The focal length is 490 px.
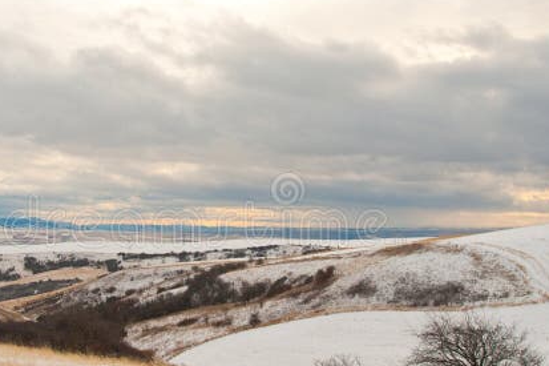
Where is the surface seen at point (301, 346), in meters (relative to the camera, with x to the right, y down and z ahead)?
(1.80, 12.44, 37.11)

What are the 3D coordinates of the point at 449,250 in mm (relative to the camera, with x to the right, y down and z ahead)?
(19793, 8197, 60413)

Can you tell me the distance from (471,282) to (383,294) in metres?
8.20

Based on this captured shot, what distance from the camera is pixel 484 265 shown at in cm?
5458

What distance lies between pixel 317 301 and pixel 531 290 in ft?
65.6

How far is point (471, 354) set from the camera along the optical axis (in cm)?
2057

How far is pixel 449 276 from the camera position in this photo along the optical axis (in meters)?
53.0

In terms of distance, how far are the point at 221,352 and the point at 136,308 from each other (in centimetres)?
3697

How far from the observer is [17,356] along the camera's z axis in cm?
1601

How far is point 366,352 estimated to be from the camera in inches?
1308

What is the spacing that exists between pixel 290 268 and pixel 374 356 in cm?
4164

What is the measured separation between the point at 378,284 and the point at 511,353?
1362 inches

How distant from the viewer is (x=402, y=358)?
30.4 meters

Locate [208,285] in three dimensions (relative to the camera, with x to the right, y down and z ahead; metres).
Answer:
(-10.39, 15.84, 73.56)

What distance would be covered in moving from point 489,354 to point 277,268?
183 feet

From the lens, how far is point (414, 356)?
82.3 feet

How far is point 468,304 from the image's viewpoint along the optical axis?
46.8 meters

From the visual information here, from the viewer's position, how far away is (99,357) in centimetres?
2119
